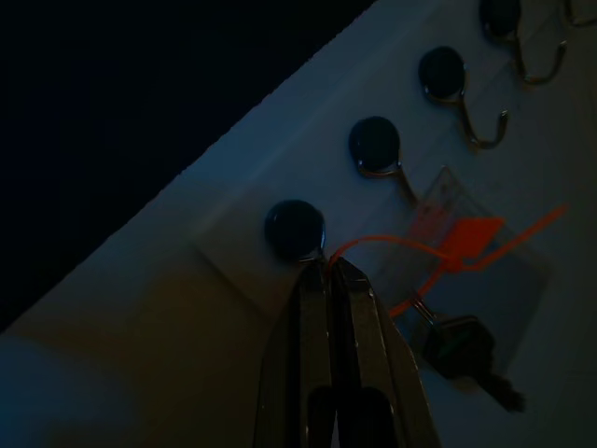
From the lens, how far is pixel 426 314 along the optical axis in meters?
0.127

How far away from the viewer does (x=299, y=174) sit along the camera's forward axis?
0.121m

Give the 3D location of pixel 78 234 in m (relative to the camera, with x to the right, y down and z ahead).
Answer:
(-0.058, 0.003, 0.097)

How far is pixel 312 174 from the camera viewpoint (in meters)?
0.123

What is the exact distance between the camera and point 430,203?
14.4 centimetres

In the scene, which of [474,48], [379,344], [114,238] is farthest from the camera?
[474,48]

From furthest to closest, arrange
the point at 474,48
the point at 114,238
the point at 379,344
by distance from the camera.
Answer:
the point at 474,48, the point at 114,238, the point at 379,344

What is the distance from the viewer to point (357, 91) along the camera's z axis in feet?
0.428

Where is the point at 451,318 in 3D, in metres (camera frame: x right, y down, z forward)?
(0.055, 0.034, 0.134)

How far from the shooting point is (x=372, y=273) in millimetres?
125

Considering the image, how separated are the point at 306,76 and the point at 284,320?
0.083m

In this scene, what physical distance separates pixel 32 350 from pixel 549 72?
0.230 metres

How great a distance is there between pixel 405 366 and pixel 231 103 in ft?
0.289

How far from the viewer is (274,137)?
0.119 meters

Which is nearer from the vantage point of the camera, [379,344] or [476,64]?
[379,344]

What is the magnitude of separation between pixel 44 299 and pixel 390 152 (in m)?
0.113

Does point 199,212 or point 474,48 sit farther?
point 474,48

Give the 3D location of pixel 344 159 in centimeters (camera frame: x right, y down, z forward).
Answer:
(1.6, -2.3, 12.9)

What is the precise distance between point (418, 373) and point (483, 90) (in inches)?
5.32

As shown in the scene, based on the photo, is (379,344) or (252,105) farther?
(252,105)

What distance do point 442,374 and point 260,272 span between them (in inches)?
2.72

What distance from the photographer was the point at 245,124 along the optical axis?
11.6 cm

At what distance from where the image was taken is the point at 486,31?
156mm
